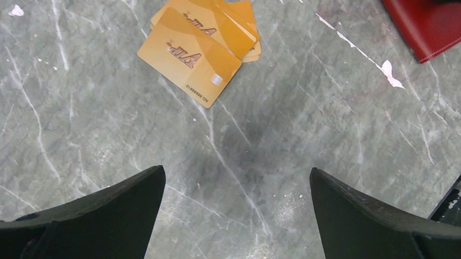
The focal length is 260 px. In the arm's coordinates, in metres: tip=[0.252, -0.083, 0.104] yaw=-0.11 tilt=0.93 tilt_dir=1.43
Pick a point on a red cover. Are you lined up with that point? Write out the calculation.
Red cover: pixel (434, 25)
Where the gripper would land if lowered vertically: (236, 165)
Error right in the image ≈ 0.188 m
Error up in the image ≈ 0.136 m
Image right, in the arm's axes = (cos(yaw), sin(yaw)) = (cos(-0.11), sin(-0.11)) = (0.994, -0.110)
Image up, in the arm's axes = (-sin(yaw), cos(yaw)) = (0.110, 0.994)
Move = error right * image right + error up * image up = 0.188 * (0.994, -0.110) + 0.136 * (0.110, 0.994) = (0.202, 0.115) m
Target = tip + move = (0.252, -0.083) + (0.202, 0.115) = (0.454, 0.032) m
Distance to move = sqrt(0.202^2 + 0.115^2) = 0.232 m
Lined up (within 0.02 m)? 0.232 >= 0.02, so no
